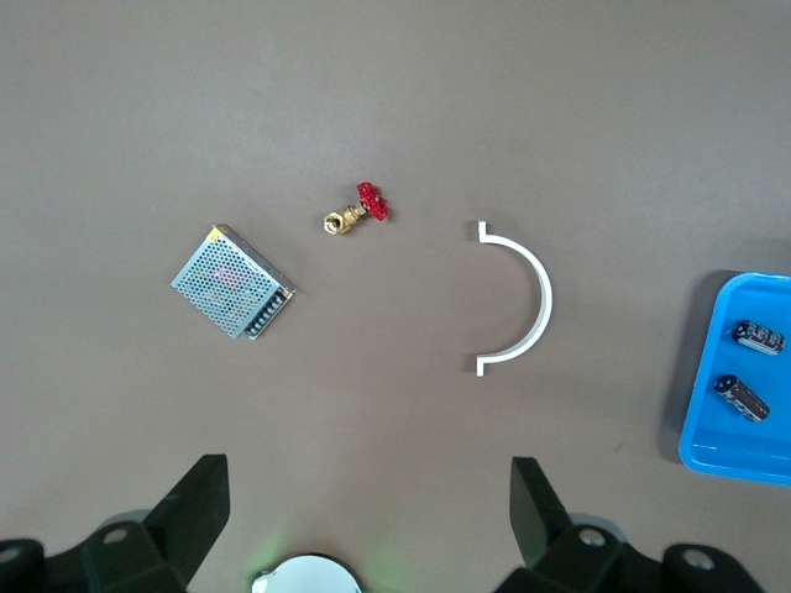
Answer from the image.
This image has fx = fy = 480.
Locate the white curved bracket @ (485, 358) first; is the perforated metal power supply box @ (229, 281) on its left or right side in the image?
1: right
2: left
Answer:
2
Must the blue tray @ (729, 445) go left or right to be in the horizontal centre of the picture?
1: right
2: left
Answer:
2
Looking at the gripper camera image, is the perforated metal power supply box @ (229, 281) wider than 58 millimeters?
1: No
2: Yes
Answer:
2
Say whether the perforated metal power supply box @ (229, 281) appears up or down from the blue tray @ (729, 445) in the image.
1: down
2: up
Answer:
2
